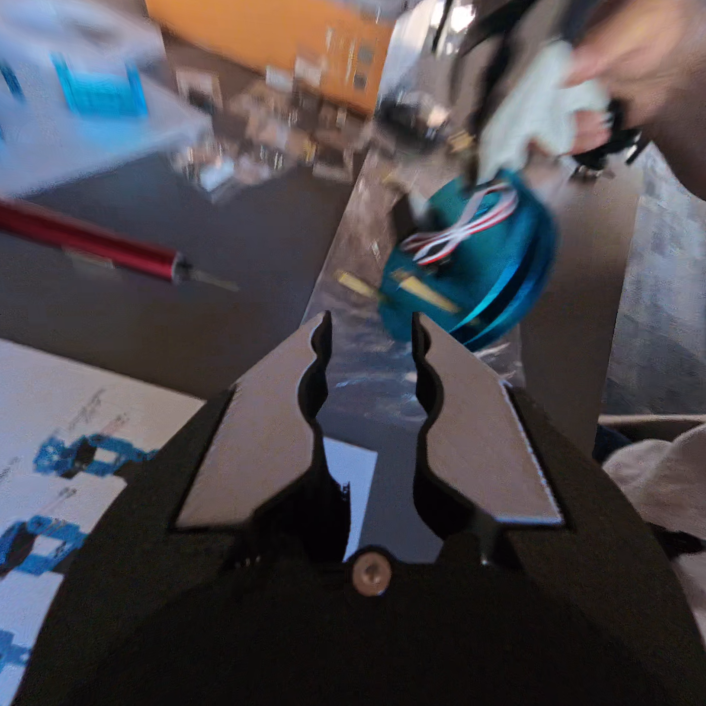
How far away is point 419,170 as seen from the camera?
0.39 meters

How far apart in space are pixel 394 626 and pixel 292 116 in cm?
45.6

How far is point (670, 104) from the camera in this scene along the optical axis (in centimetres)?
23.1

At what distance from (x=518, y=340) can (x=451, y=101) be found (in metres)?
0.18

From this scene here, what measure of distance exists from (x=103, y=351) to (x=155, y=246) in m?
0.07

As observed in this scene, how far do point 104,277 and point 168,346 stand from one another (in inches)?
2.65

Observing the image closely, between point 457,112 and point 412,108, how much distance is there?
282 mm

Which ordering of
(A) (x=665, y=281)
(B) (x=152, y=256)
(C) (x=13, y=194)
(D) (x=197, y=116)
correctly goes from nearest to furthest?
1. (B) (x=152, y=256)
2. (C) (x=13, y=194)
3. (D) (x=197, y=116)
4. (A) (x=665, y=281)

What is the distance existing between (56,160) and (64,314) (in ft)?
0.47

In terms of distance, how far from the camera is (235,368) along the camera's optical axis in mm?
222

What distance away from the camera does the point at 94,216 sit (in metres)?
0.26

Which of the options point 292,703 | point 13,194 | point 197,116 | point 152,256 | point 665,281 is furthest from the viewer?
point 665,281

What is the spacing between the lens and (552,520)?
0.06m

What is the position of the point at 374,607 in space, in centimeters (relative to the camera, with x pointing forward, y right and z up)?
(5.0, 0.3, -3.6)

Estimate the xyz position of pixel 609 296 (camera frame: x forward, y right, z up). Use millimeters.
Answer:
(349, 272, 60)

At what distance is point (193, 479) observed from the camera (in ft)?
0.24

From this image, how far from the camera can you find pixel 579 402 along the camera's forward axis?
0.870ft

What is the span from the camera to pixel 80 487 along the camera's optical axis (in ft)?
0.57

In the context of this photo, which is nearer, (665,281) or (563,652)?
(563,652)

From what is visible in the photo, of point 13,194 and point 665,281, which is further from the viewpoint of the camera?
point 665,281

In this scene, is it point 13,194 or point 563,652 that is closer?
point 563,652

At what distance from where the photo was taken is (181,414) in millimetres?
201

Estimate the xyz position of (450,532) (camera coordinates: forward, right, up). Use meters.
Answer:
(0.073, 0.021, -0.038)
